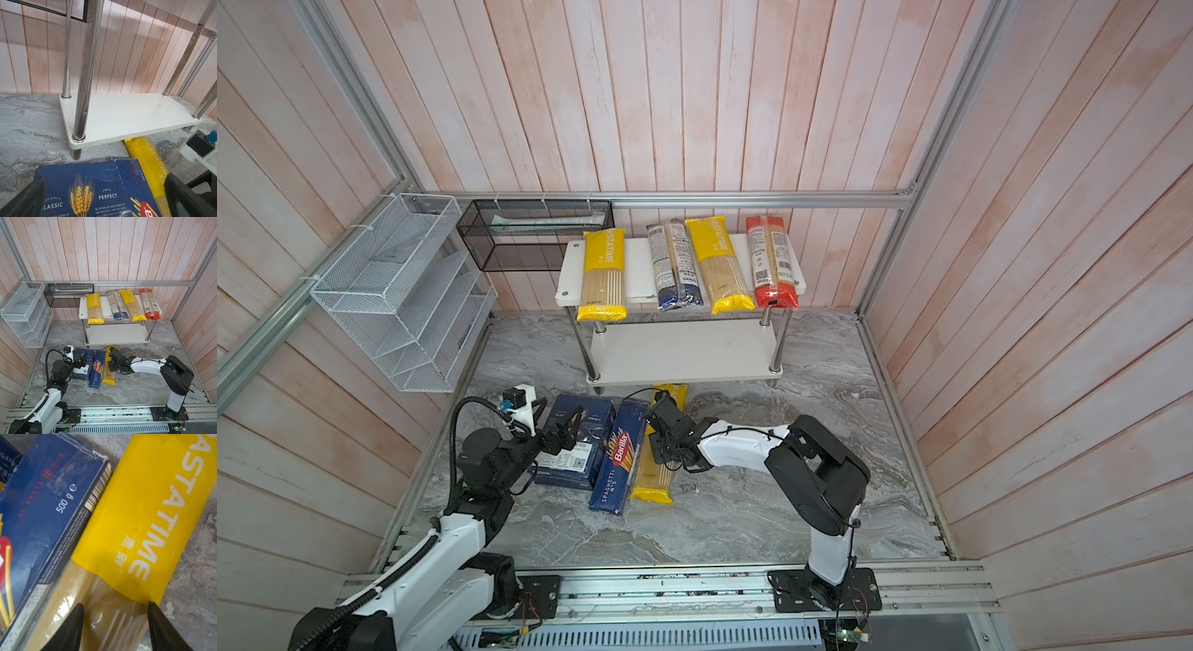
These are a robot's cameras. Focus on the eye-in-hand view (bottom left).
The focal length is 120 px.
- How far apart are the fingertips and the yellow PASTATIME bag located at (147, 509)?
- That's about 7.6 centimetres.
